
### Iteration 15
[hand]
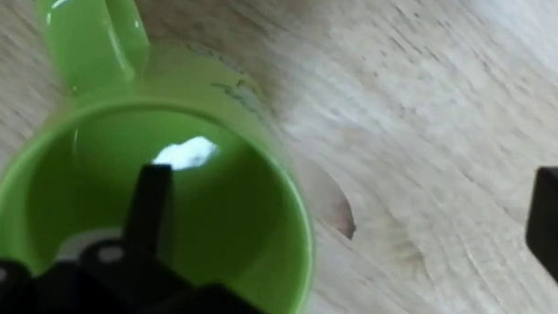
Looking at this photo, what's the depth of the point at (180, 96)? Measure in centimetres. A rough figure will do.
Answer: 16 cm
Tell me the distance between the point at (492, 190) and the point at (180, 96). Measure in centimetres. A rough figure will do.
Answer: 16 cm
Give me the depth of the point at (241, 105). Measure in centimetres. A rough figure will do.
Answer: 18 cm

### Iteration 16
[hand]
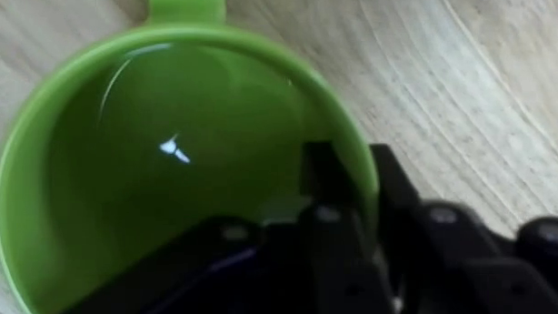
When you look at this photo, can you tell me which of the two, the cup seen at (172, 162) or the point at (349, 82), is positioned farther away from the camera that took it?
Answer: The point at (349, 82)
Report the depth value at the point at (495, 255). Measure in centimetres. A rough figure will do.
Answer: 11 cm
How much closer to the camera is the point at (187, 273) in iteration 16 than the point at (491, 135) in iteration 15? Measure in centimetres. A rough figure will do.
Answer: 16 cm
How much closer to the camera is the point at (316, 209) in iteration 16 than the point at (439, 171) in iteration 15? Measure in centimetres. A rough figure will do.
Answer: 14 cm
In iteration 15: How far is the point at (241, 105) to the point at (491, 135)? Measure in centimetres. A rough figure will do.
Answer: 13 cm
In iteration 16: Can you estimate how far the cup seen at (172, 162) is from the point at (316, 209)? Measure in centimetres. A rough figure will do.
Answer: 9 cm
